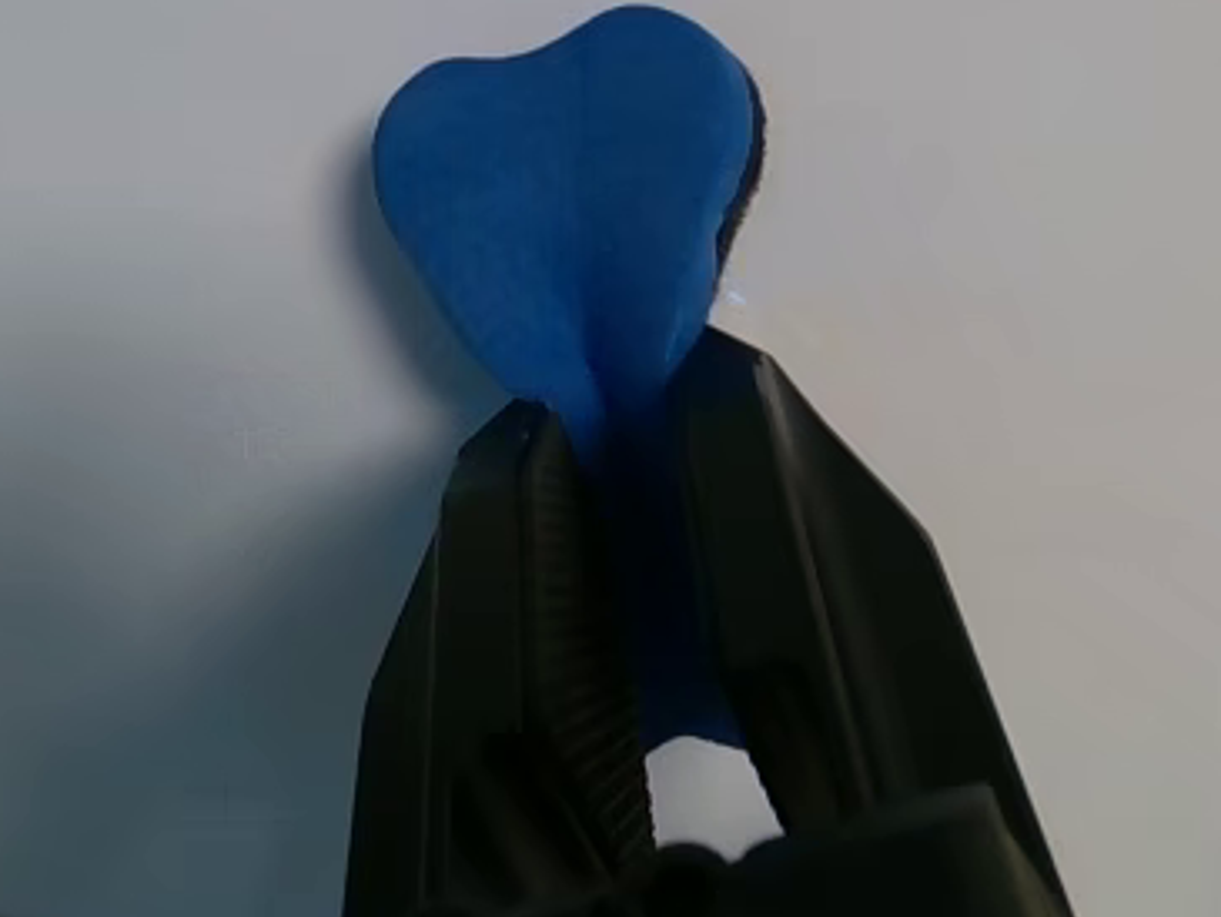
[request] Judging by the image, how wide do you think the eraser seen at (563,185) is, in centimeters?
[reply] 3.8 cm
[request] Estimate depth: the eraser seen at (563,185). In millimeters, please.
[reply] 130 mm
